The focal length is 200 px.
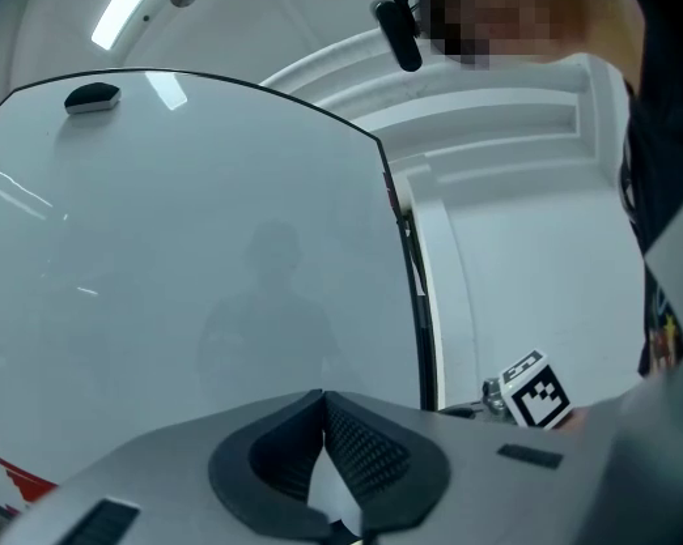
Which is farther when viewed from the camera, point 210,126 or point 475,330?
point 475,330

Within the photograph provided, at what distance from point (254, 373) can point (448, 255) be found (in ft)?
2.290

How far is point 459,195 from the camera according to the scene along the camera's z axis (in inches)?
29.56

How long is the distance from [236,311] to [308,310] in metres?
0.096

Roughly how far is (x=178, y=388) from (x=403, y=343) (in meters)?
0.356

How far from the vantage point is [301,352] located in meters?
0.241

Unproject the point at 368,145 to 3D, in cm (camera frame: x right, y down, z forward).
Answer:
(8.2, -36.6, 52.8)

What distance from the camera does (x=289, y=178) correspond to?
328 millimetres

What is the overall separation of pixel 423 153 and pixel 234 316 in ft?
3.477

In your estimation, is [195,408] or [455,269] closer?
[195,408]

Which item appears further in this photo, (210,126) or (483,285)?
(483,285)

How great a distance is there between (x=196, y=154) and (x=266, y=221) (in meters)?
0.165

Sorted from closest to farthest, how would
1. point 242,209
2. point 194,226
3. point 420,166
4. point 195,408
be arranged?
1. point 195,408
2. point 194,226
3. point 242,209
4. point 420,166

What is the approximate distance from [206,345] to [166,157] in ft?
0.945

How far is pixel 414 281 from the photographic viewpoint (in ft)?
1.386

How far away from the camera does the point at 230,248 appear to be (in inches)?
9.20

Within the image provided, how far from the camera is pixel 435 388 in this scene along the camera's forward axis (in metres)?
0.349

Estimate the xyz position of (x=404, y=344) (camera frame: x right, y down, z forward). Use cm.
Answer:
(12.2, 13.4, 35.3)

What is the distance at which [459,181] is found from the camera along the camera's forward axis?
30.24 inches

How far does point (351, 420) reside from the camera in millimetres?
74

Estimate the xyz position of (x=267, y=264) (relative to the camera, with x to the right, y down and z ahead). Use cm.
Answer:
(-9.9, -1.2, 25.5)

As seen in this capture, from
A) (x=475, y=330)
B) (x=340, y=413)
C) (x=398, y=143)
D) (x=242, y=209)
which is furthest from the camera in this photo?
(x=398, y=143)

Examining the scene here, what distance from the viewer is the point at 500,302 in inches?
23.07
